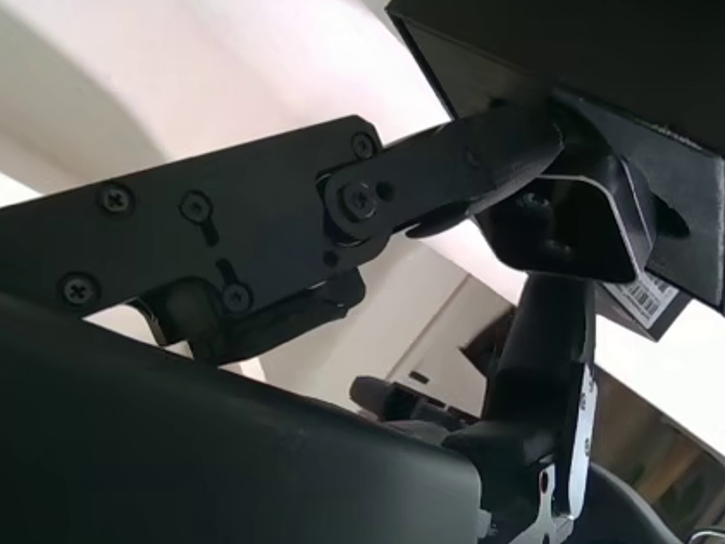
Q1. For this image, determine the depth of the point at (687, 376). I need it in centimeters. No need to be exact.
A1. 47cm

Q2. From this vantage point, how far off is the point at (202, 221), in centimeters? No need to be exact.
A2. 9cm

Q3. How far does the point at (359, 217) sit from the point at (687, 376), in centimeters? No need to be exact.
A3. 44cm

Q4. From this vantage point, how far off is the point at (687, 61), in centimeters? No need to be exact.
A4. 12cm

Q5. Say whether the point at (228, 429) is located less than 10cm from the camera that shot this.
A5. yes

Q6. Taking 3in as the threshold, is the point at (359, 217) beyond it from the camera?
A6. yes

